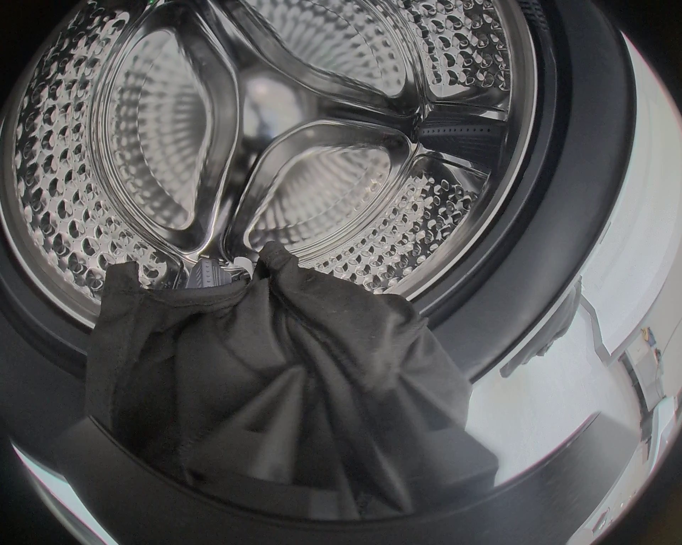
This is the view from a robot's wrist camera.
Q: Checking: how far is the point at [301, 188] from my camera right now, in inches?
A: 10.4 in, roughly.
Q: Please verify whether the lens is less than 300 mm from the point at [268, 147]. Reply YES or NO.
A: YES.
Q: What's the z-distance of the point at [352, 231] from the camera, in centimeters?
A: 34.3 cm from the camera.
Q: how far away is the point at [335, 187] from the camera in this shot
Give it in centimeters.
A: Approximately 29.4 cm.
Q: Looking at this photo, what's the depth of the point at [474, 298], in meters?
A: Maybe 0.114 m.
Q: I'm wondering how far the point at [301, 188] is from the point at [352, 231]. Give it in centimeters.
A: 12.5 cm
